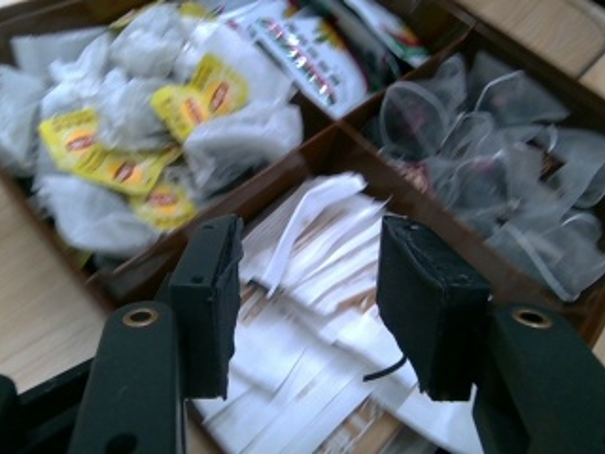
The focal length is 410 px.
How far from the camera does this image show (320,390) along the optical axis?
5.81 inches

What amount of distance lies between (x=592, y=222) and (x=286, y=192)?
0.143 m

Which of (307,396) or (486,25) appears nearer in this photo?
(307,396)

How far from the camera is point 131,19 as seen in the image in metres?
0.194

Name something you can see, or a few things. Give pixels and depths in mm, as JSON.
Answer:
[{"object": "paper sachets", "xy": [318, 284], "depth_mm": 157}]

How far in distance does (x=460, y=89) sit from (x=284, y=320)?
16.3cm

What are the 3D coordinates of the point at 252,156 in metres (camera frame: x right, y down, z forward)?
(-0.022, -0.031, 0.178)

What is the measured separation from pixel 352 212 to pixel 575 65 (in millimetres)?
301

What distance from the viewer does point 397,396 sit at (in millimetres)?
148

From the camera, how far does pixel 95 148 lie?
16.8 centimetres

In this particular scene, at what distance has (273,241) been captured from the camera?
174 millimetres

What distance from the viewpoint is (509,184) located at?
19.7 cm

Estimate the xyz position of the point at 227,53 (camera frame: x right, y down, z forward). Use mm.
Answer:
(-35, -80, 187)

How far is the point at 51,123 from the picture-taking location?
170 millimetres

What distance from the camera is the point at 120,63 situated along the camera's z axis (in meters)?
0.174

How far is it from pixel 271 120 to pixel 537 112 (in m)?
0.154

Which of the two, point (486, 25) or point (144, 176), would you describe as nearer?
point (144, 176)

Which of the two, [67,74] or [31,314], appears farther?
[67,74]
